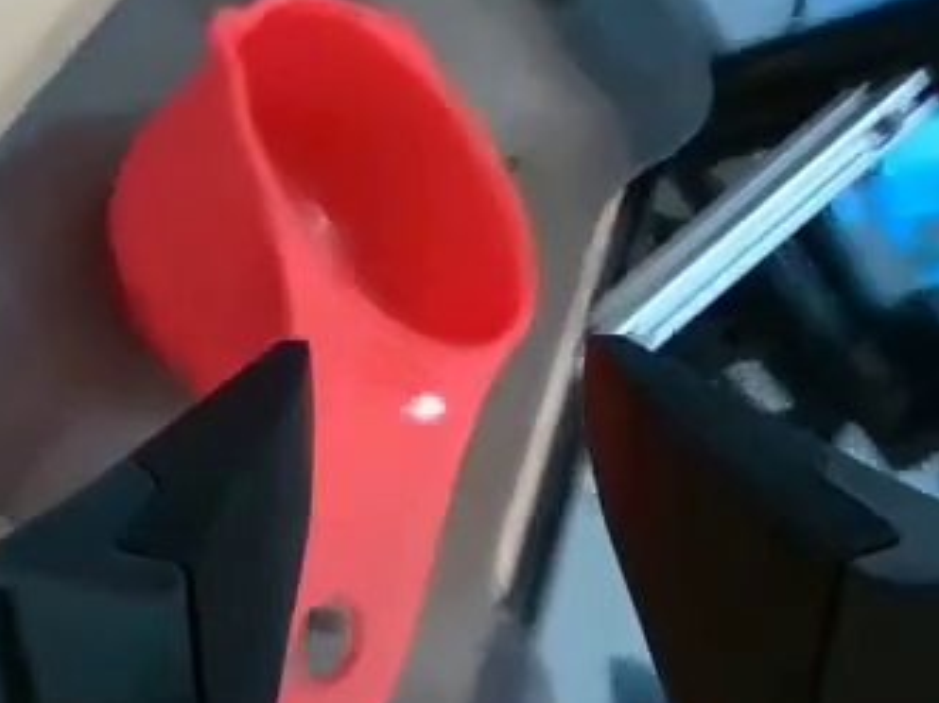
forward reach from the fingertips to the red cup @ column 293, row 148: 0.116 metres.
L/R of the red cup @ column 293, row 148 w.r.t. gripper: Left.
